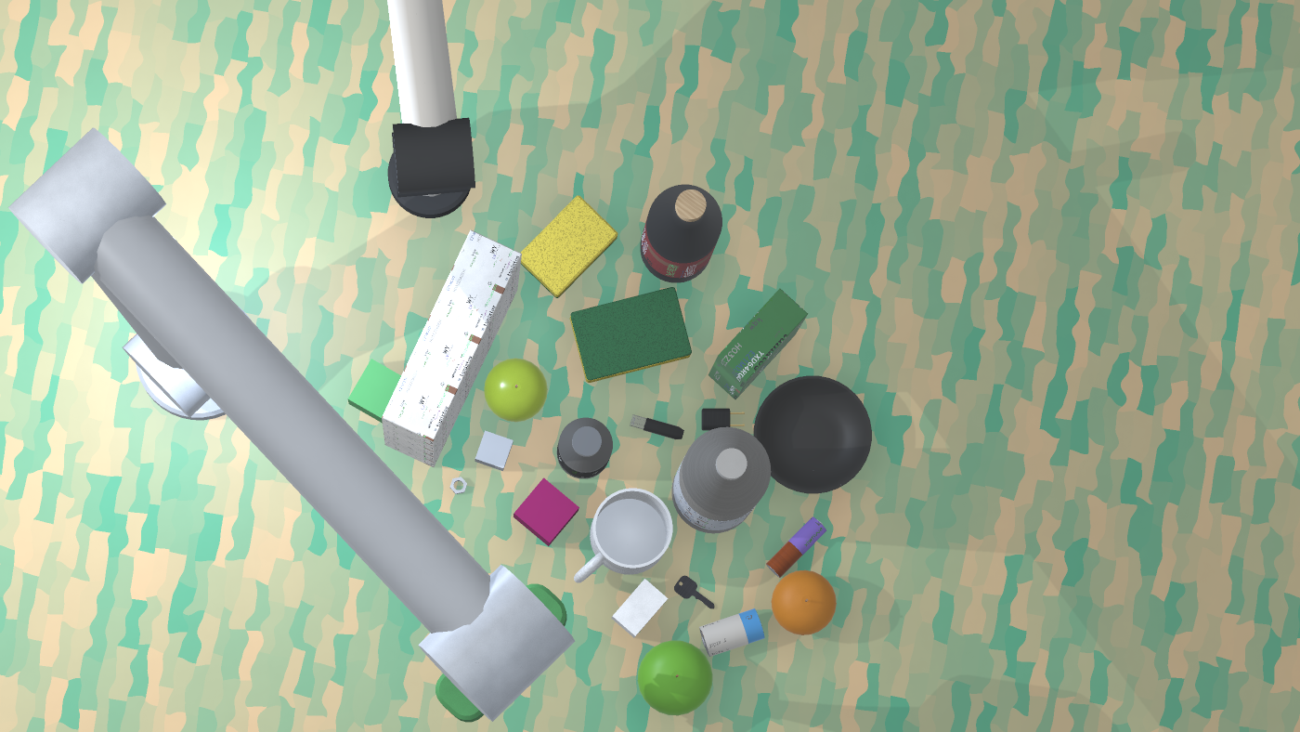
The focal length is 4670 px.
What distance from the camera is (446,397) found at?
15.135 ft

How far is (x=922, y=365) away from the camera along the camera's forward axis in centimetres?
491.6

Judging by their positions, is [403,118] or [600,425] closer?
[403,118]

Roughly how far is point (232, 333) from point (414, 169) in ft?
0.785

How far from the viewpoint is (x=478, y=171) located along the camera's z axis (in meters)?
4.919

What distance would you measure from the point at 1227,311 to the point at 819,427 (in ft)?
1.478

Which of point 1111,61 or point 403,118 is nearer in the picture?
point 403,118

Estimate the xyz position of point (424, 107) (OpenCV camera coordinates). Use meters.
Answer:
(-0.213, -0.245, 4.428)

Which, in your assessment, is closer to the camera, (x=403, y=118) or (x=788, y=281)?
(x=403, y=118)

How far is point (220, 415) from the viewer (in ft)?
15.966

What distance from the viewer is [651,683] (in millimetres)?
4802

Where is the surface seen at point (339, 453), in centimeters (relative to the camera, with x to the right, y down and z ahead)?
(-28.8, 8.1, 433.8)

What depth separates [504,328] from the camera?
16.079 ft

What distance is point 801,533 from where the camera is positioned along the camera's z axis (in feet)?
15.978

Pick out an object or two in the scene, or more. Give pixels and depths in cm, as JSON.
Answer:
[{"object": "sponge", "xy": [567, 246], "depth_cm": 488.3}, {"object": "bottle", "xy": [721, 479], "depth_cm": 460.6}]

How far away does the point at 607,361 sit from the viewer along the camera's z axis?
15.983ft

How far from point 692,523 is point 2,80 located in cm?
86.2

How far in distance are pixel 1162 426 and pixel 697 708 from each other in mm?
573
